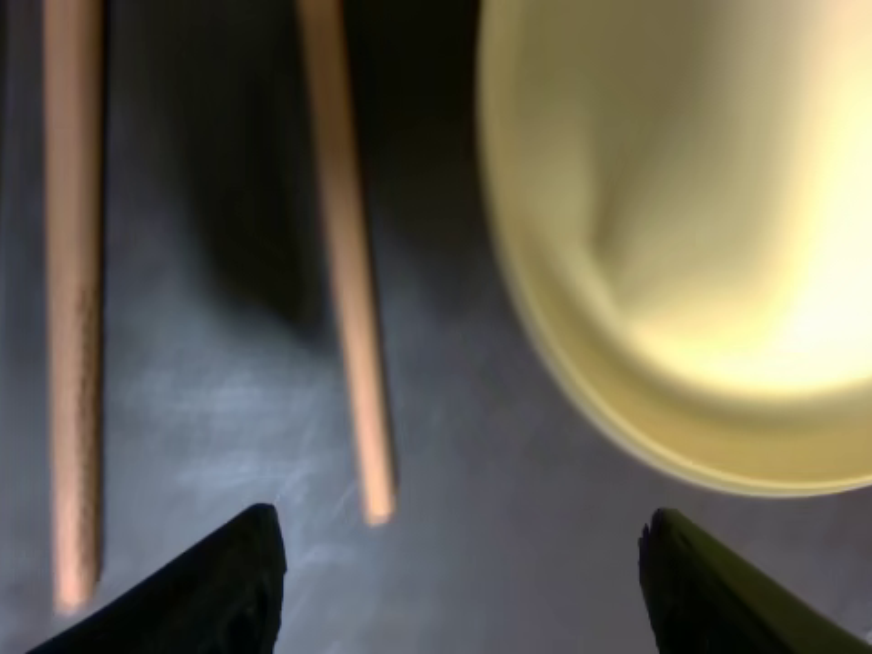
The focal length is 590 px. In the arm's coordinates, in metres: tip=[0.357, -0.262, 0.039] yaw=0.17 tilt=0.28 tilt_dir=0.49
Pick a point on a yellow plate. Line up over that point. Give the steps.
Yellow plate: pixel (763, 155)
Going straight down, the gripper lands at: (411, 410)
Gap right in the image: about 0.079 m
Gap up in the image: about 0.056 m
Image right, in the arm's axes = (cos(yaw), sin(yaw)) = (cos(0.17), sin(0.17)) = (0.986, 0.169)
Image up, in the arm's axes = (-sin(yaw), cos(yaw)) = (-0.169, 0.986)
Move = gap right * image right + gap up * image up = 0.079 * (0.986, 0.169) + 0.056 * (-0.169, 0.986) = (0.068, 0.069) m
New position = tip + move = (0.357, -0.262) + (0.068, 0.069) = (0.425, -0.193) m
Distance to move = sqrt(0.068^2 + 0.069^2) = 0.097 m
Lined up already (within 0.02 m)? 0.097 >= 0.02, so no
